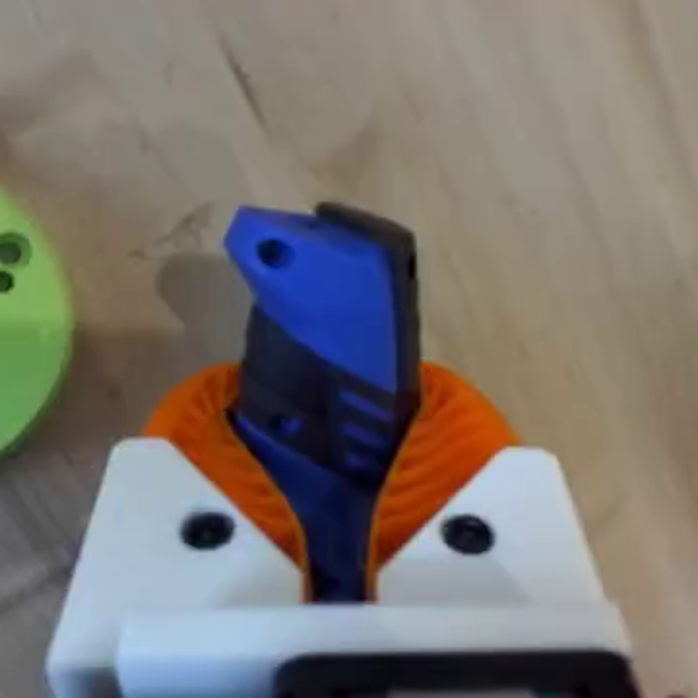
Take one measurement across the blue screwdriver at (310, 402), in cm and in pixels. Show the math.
True span ≈ 4.5 cm
Edges: (235, 403), (417, 401)
Apparent span = √((417 − 235)² + (403 − 401)²) = 182 px
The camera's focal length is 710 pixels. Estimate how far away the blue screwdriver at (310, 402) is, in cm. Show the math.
Depth = focal length × true span ÷ apparent span = 710 × 4.5 ÷ 182 = 17.6 cm
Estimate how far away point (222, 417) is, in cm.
17.3
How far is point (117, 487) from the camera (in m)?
0.150
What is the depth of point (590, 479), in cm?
36.3
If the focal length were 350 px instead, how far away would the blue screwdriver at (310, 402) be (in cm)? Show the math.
Depth = focal length × true span ÷ apparent span = 350 × 4.5 ÷ 182 = 8.7 cm
